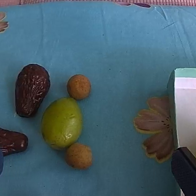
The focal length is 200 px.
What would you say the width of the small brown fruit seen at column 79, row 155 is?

0.023 metres.

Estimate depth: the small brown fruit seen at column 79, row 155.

0.162 metres.

